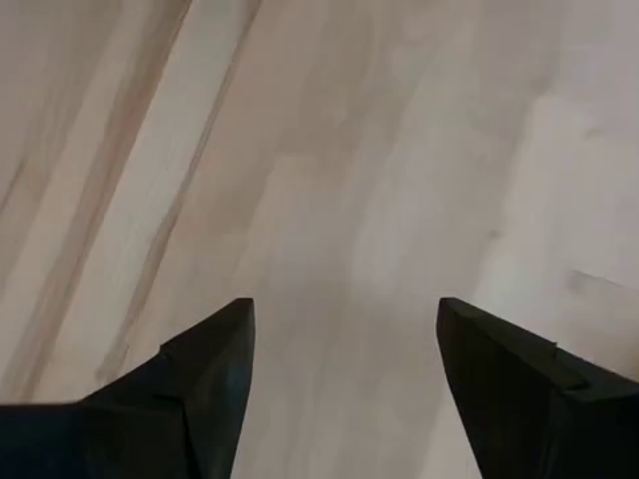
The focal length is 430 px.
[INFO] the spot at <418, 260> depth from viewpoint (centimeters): 26
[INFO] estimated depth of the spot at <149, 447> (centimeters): 5
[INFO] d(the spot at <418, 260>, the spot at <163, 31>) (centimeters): 23
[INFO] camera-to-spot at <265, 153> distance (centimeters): 27
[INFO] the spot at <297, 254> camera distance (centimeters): 26
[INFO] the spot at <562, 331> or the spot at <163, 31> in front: spot at <562, 331>
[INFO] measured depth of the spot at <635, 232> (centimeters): 26
